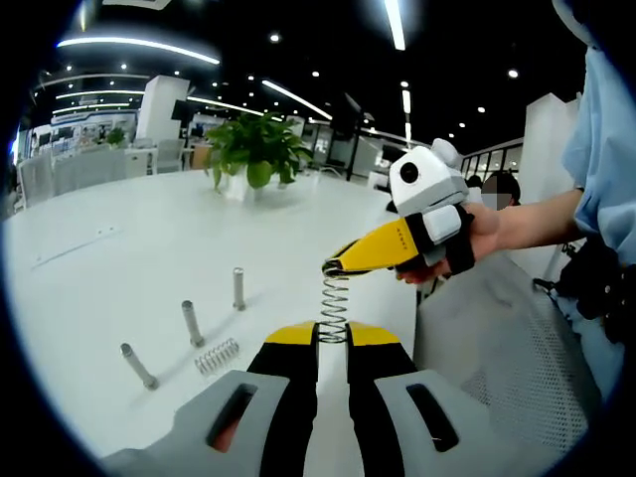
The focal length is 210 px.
**Which object, the surface at (176, 142) or the pins at (191, 322), has more distance to the camera?
A: the surface at (176, 142) B: the pins at (191, 322)**
A: the surface at (176, 142)

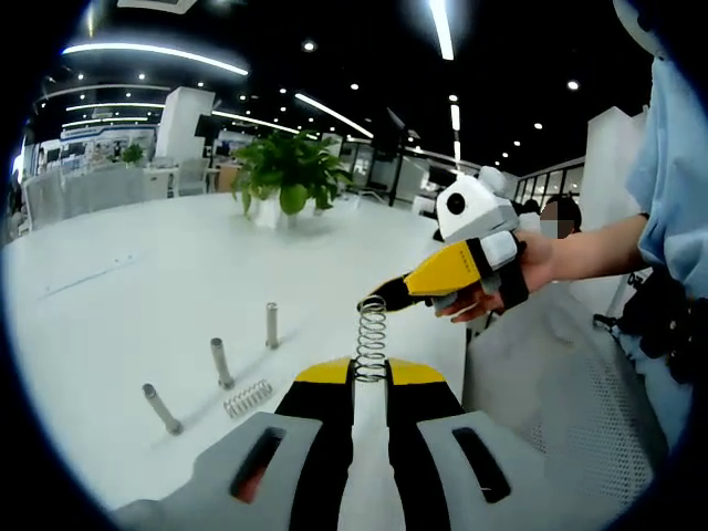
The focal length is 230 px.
**Which object, the surface at (166, 242) or the surface at (478, 346), has more distance to the camera?
A: the surface at (478, 346) B: the surface at (166, 242)**
B: the surface at (166, 242)

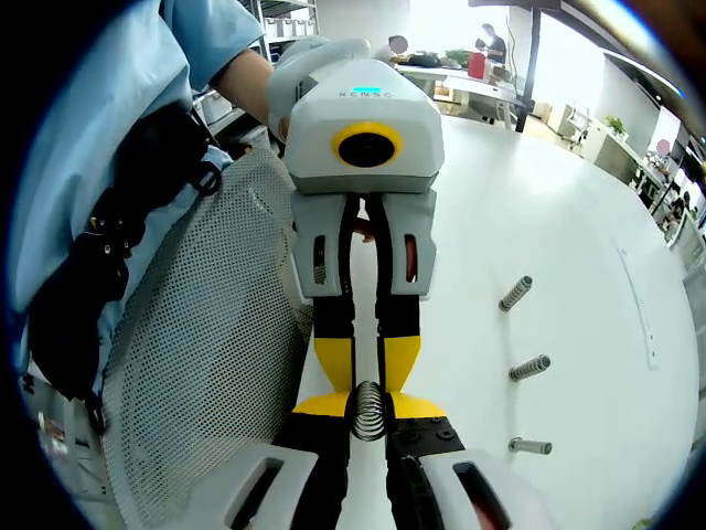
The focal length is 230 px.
**Which object, the surface at (489, 403) or the coil at (370, 410), has more distance to the camera?
A: the surface at (489, 403) B: the coil at (370, 410)**
A: the surface at (489, 403)

